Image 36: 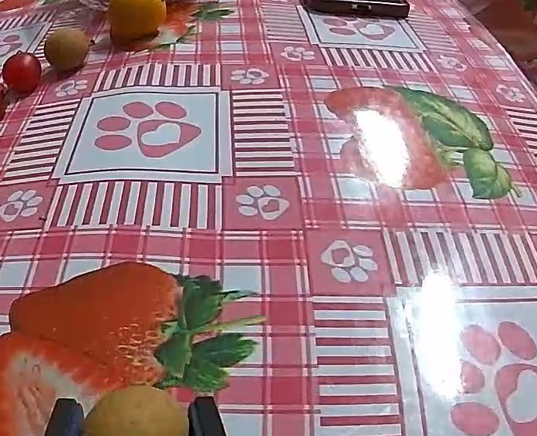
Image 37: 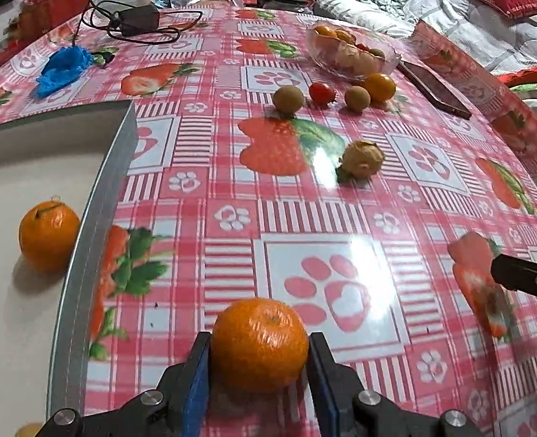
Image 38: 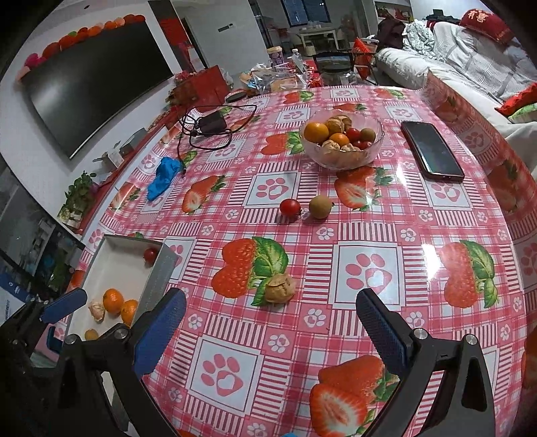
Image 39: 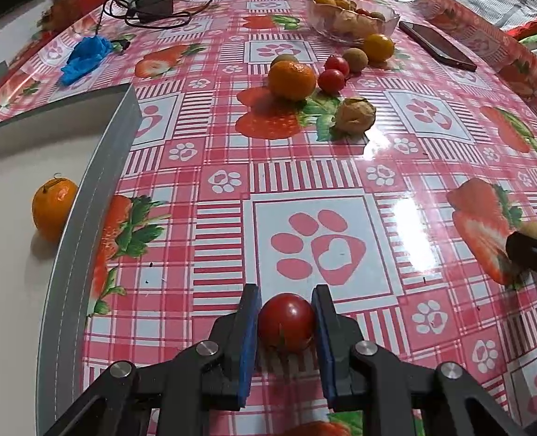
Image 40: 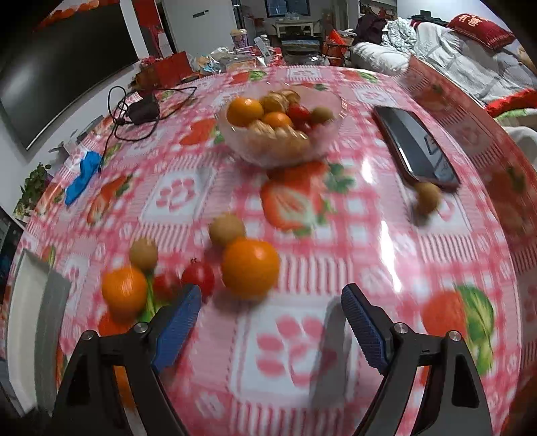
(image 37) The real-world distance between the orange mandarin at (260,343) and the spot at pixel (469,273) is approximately 158 millimeters.
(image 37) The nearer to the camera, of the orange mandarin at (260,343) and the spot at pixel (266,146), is the orange mandarin at (260,343).
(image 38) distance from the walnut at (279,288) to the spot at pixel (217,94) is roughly 2888 millimeters
